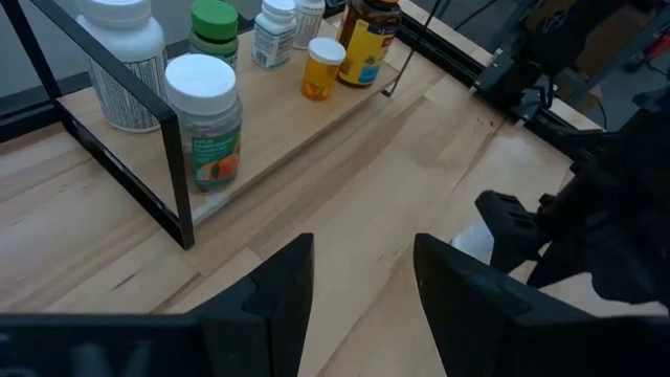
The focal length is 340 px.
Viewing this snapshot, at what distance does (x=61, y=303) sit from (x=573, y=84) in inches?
103.84

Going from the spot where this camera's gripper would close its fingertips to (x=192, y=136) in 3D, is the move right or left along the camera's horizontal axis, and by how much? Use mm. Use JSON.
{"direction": "left", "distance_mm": 123}

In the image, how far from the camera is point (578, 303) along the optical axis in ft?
1.453

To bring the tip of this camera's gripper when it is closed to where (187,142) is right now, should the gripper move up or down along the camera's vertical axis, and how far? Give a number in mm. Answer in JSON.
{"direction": "up", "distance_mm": 58}

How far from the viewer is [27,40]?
293 millimetres

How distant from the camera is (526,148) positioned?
24.08 inches

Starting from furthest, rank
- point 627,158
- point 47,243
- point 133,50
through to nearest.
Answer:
point 47,243
point 133,50
point 627,158

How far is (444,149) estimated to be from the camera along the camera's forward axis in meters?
0.543

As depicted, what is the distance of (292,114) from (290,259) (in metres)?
0.358

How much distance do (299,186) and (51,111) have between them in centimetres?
28.3

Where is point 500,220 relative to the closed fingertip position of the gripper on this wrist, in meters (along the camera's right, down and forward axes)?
(0.132, 0.006, 0.183)

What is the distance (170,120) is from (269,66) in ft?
0.914

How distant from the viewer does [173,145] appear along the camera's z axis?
0.705ft

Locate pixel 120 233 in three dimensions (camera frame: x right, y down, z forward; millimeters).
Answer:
(-212, 40, 330)

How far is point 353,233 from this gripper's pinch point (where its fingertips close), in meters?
0.298

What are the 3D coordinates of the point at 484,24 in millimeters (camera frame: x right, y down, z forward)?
(1255, -1427, 2870)

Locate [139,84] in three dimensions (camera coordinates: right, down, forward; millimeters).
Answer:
(-120, -65, 205)

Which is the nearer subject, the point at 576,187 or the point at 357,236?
the point at 576,187

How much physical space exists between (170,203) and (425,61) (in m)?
0.566

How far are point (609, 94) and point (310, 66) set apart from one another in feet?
10.974

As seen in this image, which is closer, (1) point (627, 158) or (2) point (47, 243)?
(1) point (627, 158)

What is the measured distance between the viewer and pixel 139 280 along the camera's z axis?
1.023 ft

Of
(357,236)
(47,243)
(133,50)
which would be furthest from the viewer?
(357,236)

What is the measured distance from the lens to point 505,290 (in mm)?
69

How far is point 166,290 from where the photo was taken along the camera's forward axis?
314 mm

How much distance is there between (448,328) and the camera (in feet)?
0.270

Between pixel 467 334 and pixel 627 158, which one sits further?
pixel 627 158
